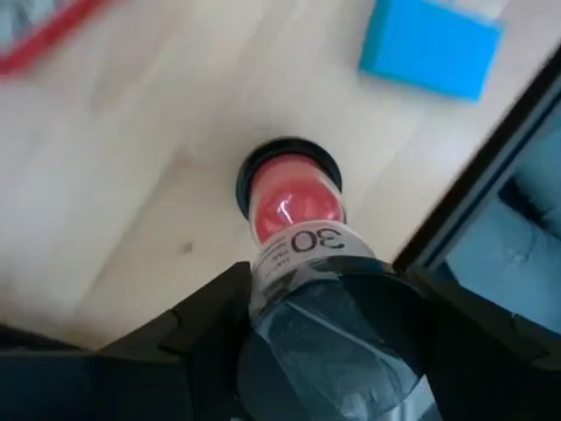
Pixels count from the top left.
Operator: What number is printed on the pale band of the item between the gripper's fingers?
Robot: 30
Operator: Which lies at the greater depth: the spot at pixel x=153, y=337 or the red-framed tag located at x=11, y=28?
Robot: The red-framed tag located at x=11, y=28.
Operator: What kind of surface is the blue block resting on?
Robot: a pale, wood-like surface
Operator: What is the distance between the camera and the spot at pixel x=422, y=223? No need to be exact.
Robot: 22 cm.
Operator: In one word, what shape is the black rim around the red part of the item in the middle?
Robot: round
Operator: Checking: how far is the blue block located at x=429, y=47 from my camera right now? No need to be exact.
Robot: 16 cm.
